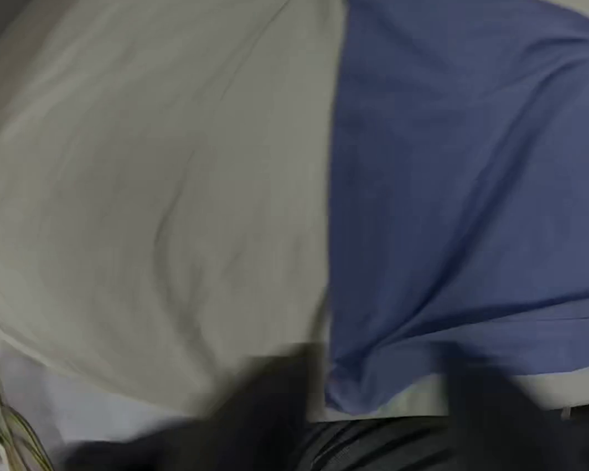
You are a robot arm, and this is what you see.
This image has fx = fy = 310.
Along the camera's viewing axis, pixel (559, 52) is 19.0 cm out.
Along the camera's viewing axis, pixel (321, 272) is 17.0 cm out.
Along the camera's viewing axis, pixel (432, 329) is 16.1 cm out.
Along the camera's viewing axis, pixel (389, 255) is 17.1 cm out.
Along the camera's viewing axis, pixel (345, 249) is 17.3 cm out.
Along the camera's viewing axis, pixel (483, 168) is 17.8 cm out.
